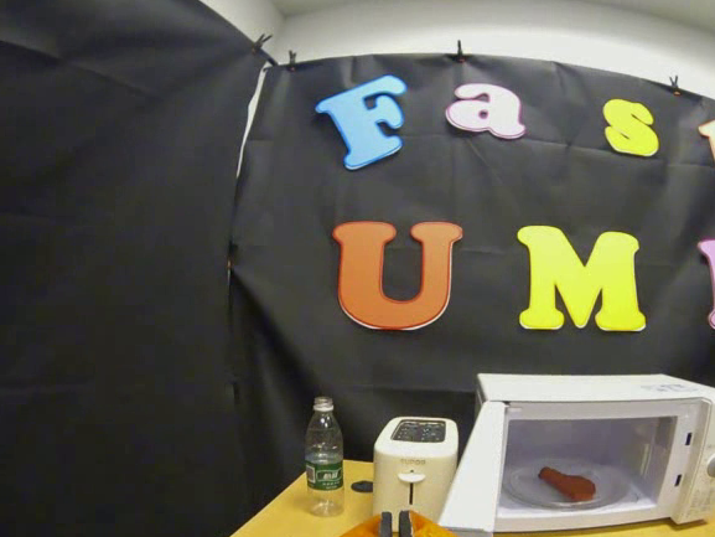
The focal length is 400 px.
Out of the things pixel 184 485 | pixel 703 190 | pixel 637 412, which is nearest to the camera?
pixel 637 412

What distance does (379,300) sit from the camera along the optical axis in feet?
3.02

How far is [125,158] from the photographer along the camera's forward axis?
719mm

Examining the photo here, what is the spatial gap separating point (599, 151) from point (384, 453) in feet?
3.37

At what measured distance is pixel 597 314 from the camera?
822mm

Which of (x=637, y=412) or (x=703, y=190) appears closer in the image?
(x=637, y=412)

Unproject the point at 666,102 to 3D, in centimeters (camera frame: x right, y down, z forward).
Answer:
(96.6, -70.8, 91.1)

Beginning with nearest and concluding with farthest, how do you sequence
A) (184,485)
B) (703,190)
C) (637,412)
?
(637,412)
(184,485)
(703,190)

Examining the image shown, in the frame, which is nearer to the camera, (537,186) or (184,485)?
(184,485)

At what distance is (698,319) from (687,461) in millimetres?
601

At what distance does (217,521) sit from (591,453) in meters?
0.88

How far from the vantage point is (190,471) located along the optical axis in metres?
0.73

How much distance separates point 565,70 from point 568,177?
1.595 feet

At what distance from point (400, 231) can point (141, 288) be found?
614 mm

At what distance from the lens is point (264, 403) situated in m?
0.90

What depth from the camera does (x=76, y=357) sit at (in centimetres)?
58.4

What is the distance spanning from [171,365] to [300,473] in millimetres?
435

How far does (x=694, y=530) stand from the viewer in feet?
0.93

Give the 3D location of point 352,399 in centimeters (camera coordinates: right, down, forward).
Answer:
(-1.6, 34.1, 86.5)

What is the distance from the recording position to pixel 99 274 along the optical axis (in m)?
0.66

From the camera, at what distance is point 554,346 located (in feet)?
2.70

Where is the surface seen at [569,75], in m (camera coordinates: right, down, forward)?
(0.627, -0.747, 0.997)

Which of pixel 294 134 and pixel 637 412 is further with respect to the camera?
pixel 294 134
